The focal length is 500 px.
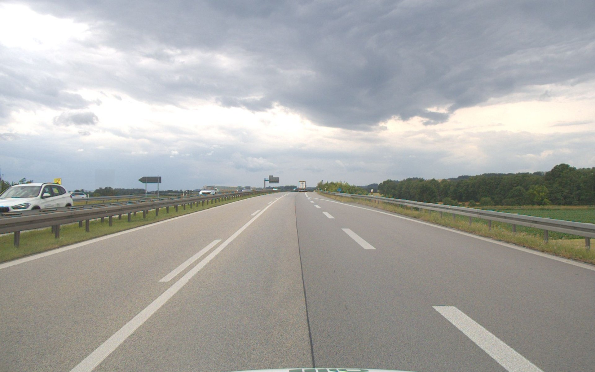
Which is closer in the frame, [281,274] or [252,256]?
[281,274]

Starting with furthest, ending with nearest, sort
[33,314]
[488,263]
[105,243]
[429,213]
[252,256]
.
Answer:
[429,213], [105,243], [252,256], [488,263], [33,314]

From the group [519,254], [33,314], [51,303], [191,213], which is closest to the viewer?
[33,314]

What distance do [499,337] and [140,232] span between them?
1306 cm

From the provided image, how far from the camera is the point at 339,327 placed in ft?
18.2

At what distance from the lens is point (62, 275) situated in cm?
838

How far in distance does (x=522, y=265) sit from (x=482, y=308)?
13.6 feet

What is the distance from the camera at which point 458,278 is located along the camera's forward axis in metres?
8.45

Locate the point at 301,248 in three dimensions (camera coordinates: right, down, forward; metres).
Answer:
(-0.02, 1.54, 12.29)

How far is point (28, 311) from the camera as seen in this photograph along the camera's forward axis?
594cm

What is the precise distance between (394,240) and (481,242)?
242cm

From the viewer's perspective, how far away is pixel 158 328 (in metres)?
5.36

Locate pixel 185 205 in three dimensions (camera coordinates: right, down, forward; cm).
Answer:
(-689, 129, 2956)

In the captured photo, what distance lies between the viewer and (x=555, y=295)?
7.18 meters

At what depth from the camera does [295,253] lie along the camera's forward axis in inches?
451

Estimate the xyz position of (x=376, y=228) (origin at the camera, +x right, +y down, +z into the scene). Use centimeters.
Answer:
(267, 159, 1815)

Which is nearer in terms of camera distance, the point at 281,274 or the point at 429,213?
the point at 281,274

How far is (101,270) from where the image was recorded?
8.76m

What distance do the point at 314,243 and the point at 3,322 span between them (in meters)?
8.74

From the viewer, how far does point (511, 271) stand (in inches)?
362

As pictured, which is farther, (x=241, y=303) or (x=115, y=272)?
(x=115, y=272)

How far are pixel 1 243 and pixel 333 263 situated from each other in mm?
8773

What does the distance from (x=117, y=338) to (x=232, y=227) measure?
1336 centimetres
